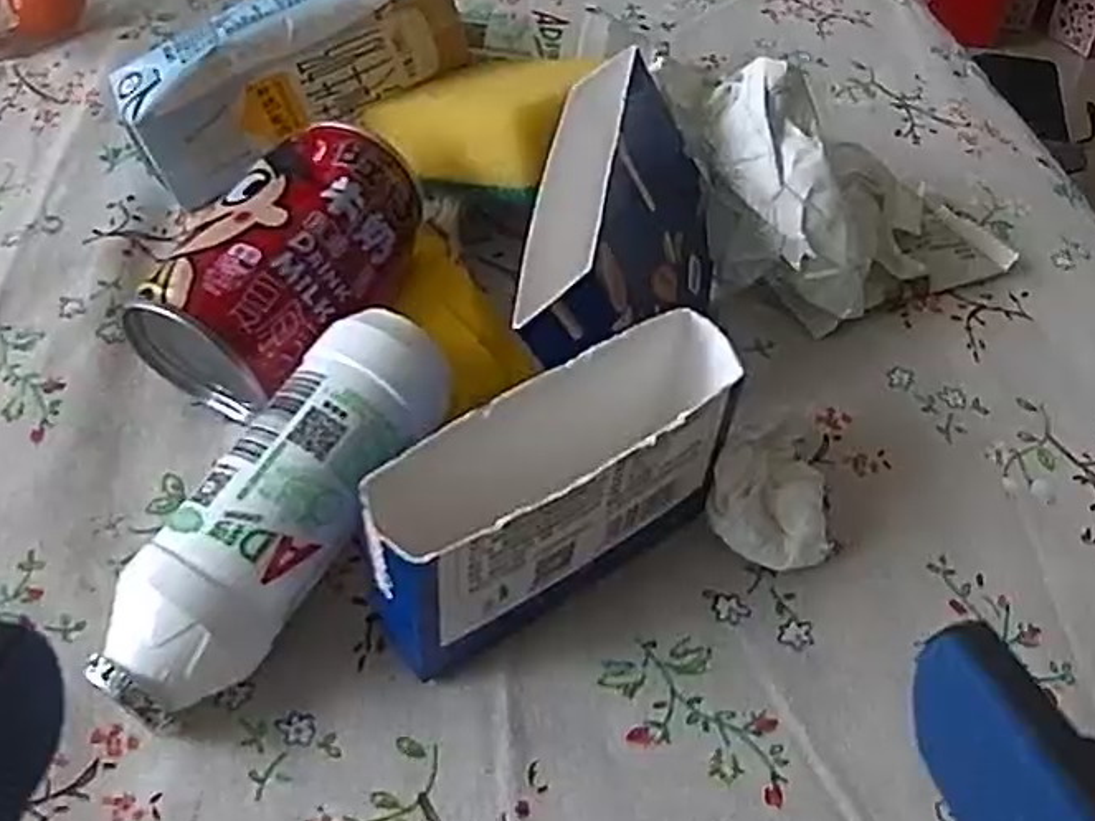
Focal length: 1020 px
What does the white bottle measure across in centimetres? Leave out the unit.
3

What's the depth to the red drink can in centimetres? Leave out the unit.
27

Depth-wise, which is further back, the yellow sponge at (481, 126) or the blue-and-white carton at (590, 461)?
yellow sponge

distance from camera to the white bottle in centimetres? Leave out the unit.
21

